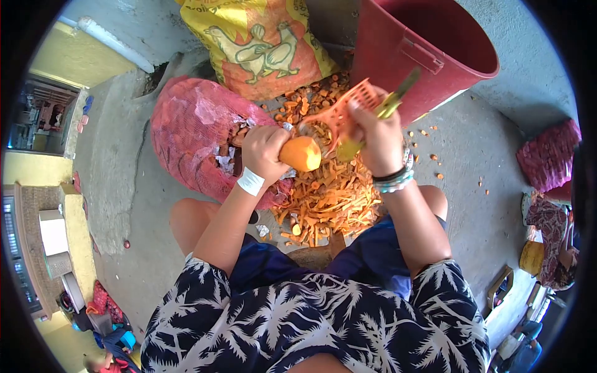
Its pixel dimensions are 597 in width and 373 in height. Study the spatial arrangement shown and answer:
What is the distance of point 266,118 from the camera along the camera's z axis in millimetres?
759

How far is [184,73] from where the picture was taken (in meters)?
0.86

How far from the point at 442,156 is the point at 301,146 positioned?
835 mm

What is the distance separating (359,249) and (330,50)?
0.95 m

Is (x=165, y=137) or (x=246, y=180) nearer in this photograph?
(x=246, y=180)

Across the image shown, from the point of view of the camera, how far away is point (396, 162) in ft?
0.70

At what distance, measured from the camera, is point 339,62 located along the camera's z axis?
0.79 meters

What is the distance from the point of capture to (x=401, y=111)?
56.1cm

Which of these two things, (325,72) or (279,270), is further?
(325,72)

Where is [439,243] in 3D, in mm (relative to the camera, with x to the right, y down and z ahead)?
(222, 84, 224)

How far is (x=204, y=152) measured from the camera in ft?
2.35

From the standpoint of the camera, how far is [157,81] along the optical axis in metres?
1.03

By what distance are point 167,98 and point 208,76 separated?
470 mm

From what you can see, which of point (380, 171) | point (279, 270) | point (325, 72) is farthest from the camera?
point (325, 72)

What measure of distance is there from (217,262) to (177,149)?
0.52m

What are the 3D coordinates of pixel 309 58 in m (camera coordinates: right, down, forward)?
(0.052, -0.504, 0.607)

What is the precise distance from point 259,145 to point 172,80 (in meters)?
0.81

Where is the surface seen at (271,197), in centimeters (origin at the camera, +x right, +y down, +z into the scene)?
(-9.4, 3.0, 73.5)

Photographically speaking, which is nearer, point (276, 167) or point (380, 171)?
point (380, 171)

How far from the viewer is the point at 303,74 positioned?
64.4 centimetres

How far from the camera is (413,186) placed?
219 millimetres

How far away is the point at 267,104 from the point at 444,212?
31.24 inches

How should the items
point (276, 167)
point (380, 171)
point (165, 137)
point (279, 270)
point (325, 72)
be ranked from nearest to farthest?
point (380, 171) < point (276, 167) < point (279, 270) < point (165, 137) < point (325, 72)
